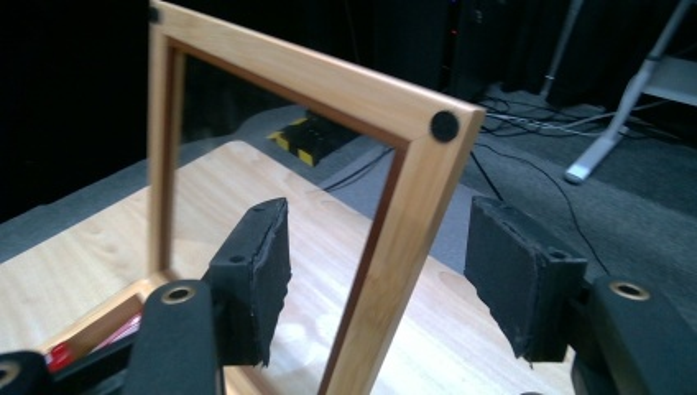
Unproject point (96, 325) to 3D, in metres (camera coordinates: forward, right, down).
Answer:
(0.295, -0.210, 0.106)

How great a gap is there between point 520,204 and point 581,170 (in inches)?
12.53

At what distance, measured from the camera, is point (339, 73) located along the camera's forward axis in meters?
0.14

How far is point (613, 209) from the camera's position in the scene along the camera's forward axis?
1.30m

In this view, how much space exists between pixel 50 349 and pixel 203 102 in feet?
0.76

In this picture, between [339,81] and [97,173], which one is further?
[97,173]

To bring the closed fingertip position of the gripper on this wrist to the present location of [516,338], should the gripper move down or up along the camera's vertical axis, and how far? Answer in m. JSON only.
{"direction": "down", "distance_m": 0.024}

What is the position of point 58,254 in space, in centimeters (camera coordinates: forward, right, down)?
(44.0, -35.9, 7.1)

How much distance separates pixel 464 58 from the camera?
4.807 ft

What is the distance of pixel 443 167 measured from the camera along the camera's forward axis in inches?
4.90

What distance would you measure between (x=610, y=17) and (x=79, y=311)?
197.8 centimetres

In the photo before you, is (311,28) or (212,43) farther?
(311,28)

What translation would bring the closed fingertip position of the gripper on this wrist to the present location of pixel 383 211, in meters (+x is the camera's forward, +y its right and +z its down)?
(0.031, 0.006, -0.001)

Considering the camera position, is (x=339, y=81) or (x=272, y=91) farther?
(x=272, y=91)

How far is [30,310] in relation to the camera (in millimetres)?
385

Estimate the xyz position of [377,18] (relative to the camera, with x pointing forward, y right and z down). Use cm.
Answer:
(135.1, 11.1, -67.6)

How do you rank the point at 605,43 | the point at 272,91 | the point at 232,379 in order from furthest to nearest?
the point at 605,43, the point at 232,379, the point at 272,91

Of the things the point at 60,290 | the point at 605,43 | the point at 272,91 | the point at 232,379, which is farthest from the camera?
the point at 605,43

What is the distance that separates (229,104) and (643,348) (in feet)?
0.68

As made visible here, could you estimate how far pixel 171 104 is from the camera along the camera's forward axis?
0.807 ft

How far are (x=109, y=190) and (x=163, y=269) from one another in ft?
4.58

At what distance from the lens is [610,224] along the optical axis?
1252mm

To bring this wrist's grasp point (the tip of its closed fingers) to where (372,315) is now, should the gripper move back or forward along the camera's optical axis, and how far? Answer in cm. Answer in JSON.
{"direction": "forward", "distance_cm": 4.5}

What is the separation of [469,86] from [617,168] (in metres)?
0.71

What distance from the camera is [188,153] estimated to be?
252mm

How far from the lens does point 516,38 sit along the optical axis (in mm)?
1746

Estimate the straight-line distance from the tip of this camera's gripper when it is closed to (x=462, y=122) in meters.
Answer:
0.04
